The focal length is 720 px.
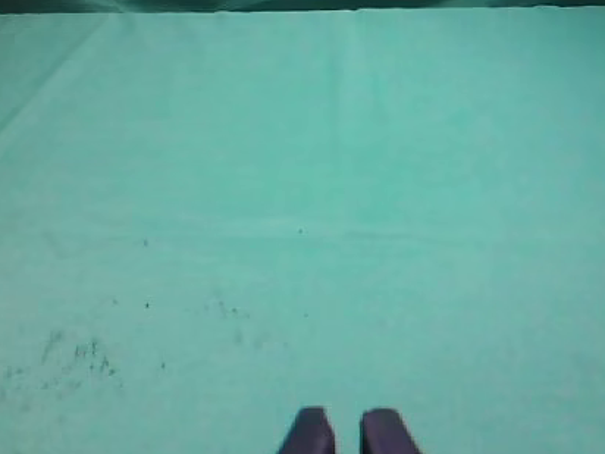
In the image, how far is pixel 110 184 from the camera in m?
0.464

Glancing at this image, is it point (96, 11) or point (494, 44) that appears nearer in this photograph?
point (494, 44)

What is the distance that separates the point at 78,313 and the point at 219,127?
0.196 meters

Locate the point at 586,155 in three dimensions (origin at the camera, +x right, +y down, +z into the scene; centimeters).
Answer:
(18.0, -4.6, 45.0)

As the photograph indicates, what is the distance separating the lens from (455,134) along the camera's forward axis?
48.3cm

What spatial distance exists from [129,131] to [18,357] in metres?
0.220

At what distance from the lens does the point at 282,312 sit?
0.354 metres

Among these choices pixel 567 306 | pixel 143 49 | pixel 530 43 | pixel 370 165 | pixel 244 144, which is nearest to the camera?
pixel 567 306

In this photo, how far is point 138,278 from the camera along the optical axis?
384mm

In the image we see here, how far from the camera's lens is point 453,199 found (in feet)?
1.381

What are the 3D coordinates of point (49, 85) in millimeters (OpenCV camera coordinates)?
(-200, -112, 593)

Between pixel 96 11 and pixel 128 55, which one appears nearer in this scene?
pixel 128 55

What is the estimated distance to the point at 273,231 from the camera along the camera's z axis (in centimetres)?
40.9

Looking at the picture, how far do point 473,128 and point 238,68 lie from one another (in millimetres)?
210

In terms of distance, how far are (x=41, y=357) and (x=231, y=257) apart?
0.346 ft

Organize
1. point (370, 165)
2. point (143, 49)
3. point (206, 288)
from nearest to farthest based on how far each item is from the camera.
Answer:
1. point (206, 288)
2. point (370, 165)
3. point (143, 49)

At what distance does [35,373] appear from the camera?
1.093 feet

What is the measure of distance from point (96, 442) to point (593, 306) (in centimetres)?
23.3

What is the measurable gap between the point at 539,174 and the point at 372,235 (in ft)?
0.389

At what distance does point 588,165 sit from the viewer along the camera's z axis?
17.29 inches

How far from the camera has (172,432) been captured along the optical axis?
0.299 meters

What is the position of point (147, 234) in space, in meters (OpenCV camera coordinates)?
(-0.088, 0.004, 0.416)

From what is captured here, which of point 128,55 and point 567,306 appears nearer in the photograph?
point 567,306
